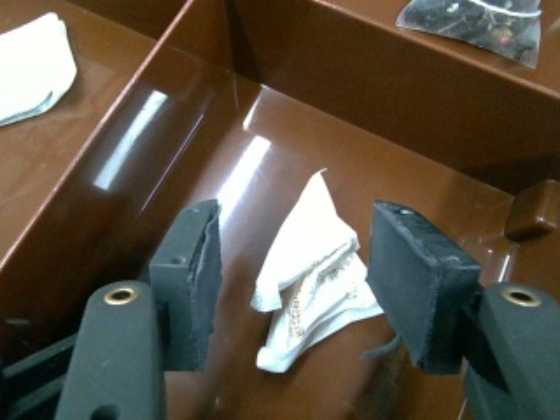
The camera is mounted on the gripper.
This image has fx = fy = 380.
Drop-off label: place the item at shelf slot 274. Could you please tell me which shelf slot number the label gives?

The label gives shelf slot 274.

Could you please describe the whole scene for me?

A gripper with two dark jaws is reaching into a glossy brown compartment, with a crumpled white item lying between the jaws. Neighbouring compartments are partly visible, and bright light reflects off the smooth brown surfaces.

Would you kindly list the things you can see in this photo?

I can see dark gripper jaws, brown compartments, a crumpled white item, another white item at the left, and a clear bag with dark contents.

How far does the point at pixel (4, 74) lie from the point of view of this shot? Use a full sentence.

In this image, the depth of the point at pixel (4, 74) is roughly 14.1 cm.

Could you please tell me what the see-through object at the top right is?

It appears to be a clear plastic bag with small dark things inside.

